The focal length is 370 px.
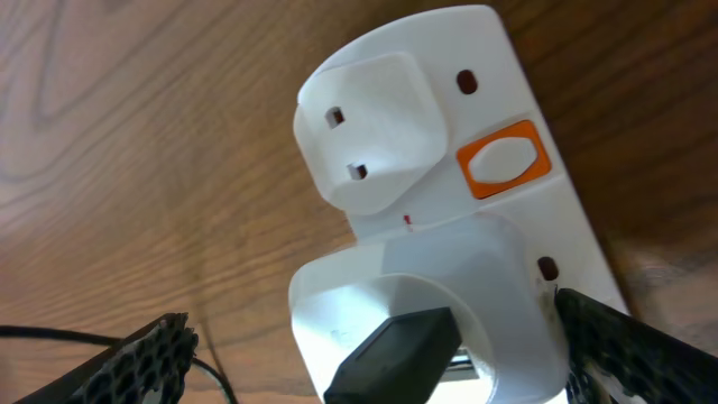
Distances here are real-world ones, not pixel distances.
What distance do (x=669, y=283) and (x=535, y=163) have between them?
55 mm

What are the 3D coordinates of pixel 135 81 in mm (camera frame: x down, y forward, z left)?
(-66, 201, 123)

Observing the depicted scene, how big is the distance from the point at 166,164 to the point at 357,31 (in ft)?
0.439

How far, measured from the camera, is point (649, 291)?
0.349 ft

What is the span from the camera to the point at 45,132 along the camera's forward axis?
26.4 cm

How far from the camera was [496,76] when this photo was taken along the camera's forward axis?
0.096 metres

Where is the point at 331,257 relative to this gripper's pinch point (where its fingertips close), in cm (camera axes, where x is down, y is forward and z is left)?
(-1.9, 0.3, 0.6)

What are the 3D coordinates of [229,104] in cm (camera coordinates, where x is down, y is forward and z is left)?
(-4.5, 17.1, 5.9)

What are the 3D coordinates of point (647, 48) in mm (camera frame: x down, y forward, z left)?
(-40, 96, -78)

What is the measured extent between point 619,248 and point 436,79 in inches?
2.94

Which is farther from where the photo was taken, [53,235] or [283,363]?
[53,235]

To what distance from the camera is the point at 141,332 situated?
0.267 ft

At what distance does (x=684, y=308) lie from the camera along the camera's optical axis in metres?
0.103

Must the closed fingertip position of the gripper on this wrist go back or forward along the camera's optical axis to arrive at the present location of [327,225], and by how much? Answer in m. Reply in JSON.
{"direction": "forward", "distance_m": 0.063}

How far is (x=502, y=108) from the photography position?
3.80 inches

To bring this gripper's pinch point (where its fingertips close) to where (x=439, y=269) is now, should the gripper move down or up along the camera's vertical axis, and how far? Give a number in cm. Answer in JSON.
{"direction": "up", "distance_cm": 2.0}

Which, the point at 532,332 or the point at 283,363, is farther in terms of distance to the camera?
the point at 283,363

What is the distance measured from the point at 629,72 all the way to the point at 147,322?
0.956ft

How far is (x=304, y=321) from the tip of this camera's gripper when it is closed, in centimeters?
1.4

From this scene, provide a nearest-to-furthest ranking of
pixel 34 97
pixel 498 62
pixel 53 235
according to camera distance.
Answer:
pixel 498 62, pixel 34 97, pixel 53 235

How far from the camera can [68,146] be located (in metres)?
0.252

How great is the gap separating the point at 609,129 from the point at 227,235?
0.554ft

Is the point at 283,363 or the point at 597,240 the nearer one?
the point at 597,240

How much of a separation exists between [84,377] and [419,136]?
0.090 metres

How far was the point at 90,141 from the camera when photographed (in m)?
0.237

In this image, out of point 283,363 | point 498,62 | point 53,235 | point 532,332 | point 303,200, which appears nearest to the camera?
point 532,332

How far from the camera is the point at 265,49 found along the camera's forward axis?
0.154 metres
